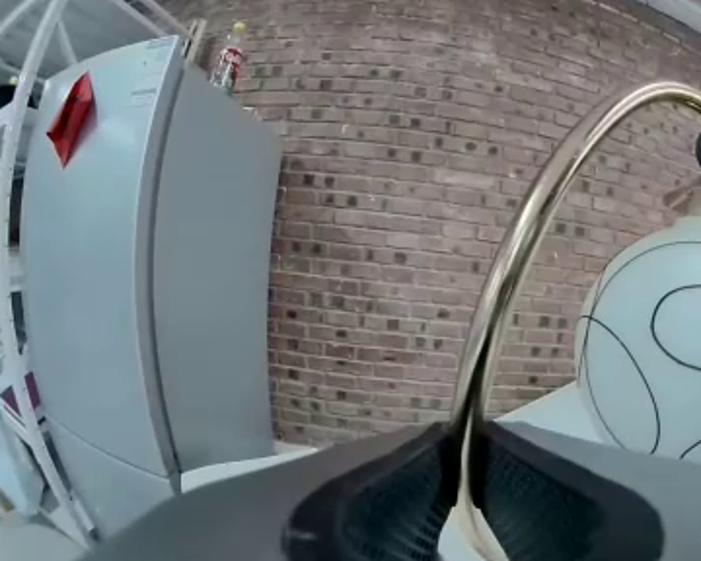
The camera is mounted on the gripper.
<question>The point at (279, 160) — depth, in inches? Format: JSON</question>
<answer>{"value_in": 38.7}</answer>
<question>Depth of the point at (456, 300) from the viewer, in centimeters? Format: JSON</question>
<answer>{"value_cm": 97.7}</answer>
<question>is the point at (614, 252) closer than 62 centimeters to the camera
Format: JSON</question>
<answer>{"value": false}</answer>
